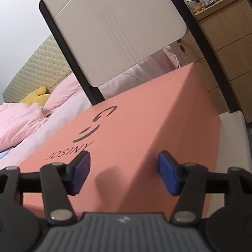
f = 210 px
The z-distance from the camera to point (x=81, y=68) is 528 mm.
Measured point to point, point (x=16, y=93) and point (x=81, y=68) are 1758 mm apart.
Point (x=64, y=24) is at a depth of 486 mm.
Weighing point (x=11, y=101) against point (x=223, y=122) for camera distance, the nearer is point (x=223, y=122).
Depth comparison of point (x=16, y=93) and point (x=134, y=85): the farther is point (x=16, y=93).
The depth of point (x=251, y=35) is 666 mm.
